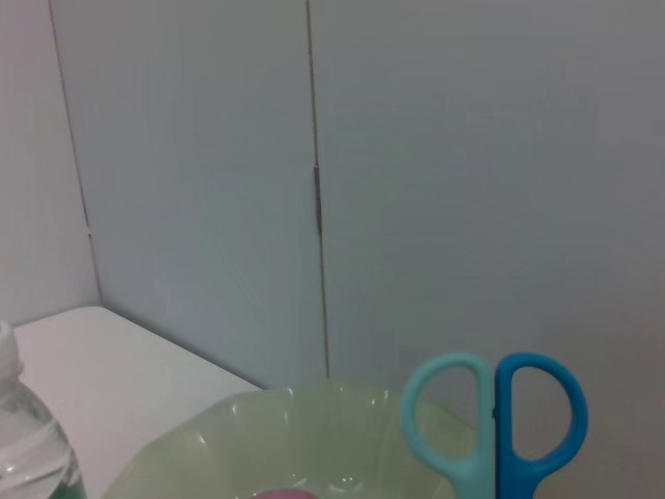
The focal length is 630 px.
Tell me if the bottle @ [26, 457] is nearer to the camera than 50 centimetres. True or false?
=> true
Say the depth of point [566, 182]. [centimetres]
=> 30.2 centimetres
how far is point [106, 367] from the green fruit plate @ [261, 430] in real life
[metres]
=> 0.246 metres
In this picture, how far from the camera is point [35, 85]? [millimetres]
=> 663 millimetres
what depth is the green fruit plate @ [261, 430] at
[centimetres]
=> 41.3 centimetres
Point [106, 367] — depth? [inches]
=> 23.4 inches
